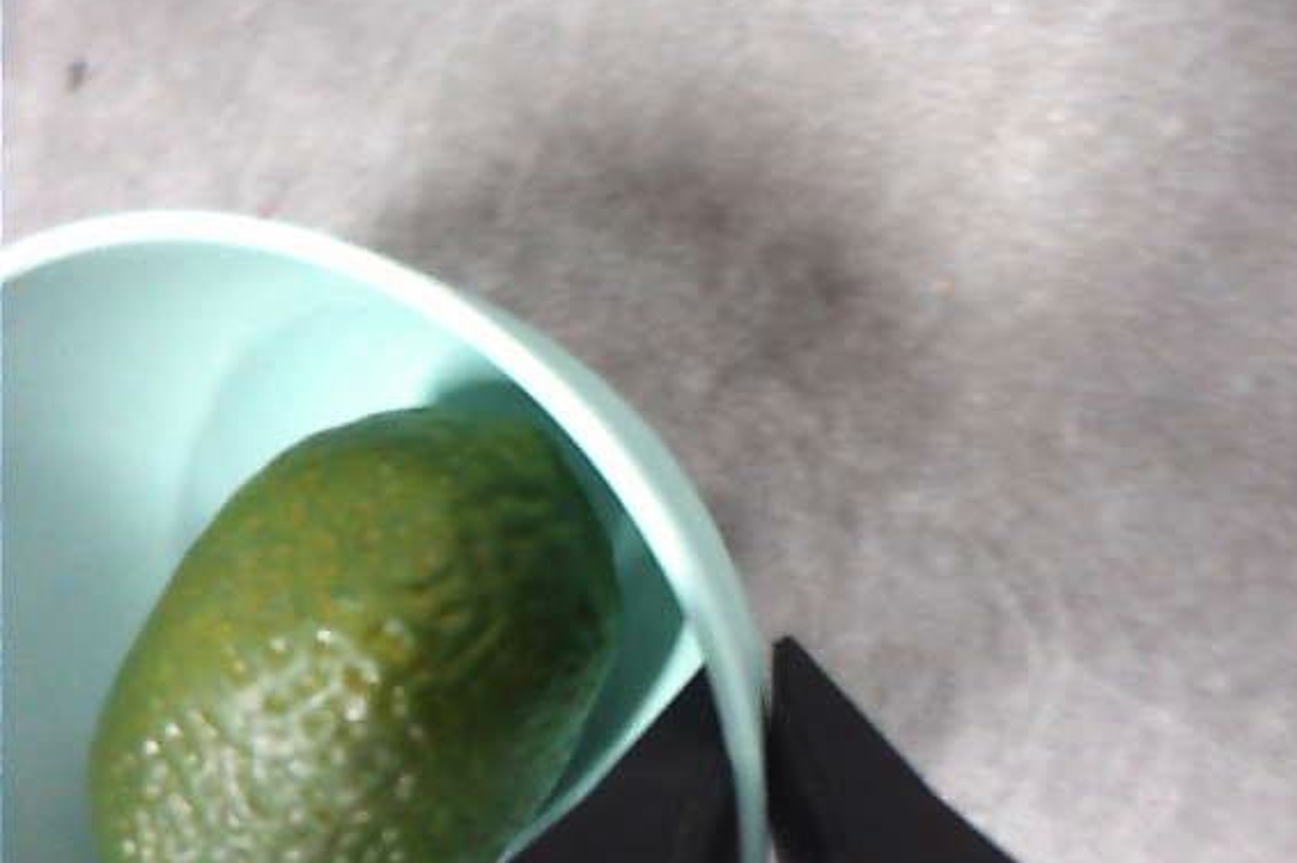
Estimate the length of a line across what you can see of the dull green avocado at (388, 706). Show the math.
True size ≈ 4.8 cm
Opposite edges: (172, 577), (542, 799)
Apparent size = √((542 - 172)² + (799 - 577)²) = 431 px
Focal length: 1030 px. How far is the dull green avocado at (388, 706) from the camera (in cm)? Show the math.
Distance from the camera = focal length · true size / apparent size = 1030 · 4.8 / 431 = 11.5 cm
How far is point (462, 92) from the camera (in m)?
0.160
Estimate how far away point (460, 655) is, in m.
0.109
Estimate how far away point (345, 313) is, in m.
0.133
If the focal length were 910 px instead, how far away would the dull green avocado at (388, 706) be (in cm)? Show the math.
Distance from the camera = focal length · true size / apparent size = 910 · 4.8 / 431 = 10.1 cm
